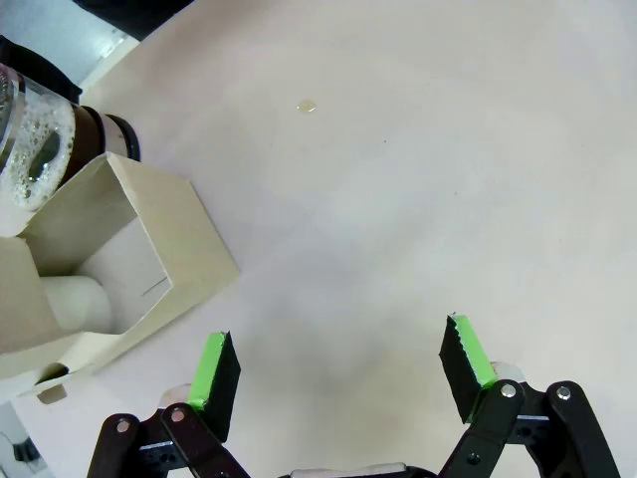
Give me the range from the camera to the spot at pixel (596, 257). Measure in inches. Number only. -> 8.4
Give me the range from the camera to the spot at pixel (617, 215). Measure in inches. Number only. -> 8.3
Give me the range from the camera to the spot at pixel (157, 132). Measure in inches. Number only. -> 10.6
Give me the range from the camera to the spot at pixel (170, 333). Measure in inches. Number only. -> 10.1
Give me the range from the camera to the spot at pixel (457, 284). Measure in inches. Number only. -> 9.0
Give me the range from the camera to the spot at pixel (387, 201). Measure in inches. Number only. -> 9.4
